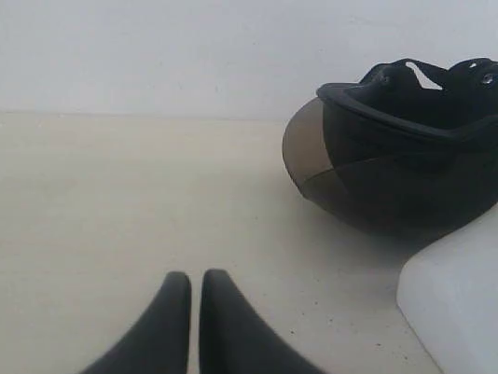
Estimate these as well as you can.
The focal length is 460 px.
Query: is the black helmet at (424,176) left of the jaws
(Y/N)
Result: N
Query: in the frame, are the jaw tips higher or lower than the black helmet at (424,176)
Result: In the frame, the jaw tips appear lower than the black helmet at (424,176).
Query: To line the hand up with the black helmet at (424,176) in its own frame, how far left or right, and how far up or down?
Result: To center the black helmet at (424,176) on the tool axis, the gripper moves 15.9 centimetres right and 2.6 centimetres down.
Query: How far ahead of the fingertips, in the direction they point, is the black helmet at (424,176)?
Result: The fingertips would draw level with the black helmet at (424,176) after a forward move of 21.3 centimetres.
